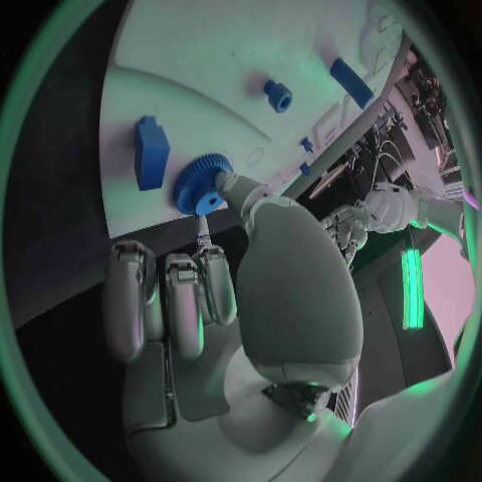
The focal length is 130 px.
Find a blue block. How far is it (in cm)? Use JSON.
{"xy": [151, 152], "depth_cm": 4.4}
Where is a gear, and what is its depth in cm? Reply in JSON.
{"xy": [201, 184], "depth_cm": 10.9}
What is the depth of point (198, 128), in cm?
7.4
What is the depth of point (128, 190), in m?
0.074
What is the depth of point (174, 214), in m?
0.139
